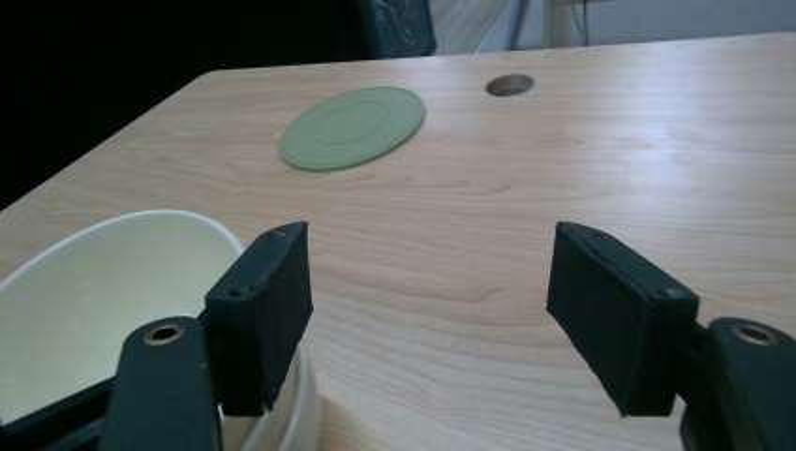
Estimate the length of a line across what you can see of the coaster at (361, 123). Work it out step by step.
True size ≈ 15.7 cm
Edge pixels: (280, 152), (423, 105)
Size in the image = √((423 − 280)² + (152 − 105)²) = 151 px
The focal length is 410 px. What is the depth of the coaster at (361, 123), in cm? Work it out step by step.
Distance from the camera = focal length × true size ÷ size in the image = 410 × 15.7 ÷ 151 = 42.6 cm
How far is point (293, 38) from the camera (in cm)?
143.8
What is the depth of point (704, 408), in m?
0.063
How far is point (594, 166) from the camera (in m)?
0.303
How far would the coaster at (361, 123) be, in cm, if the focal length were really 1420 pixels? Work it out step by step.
Distance from the camera = focal length × true size ÷ size in the image = 1420 × 15.7 ÷ 151 = 147.6 cm
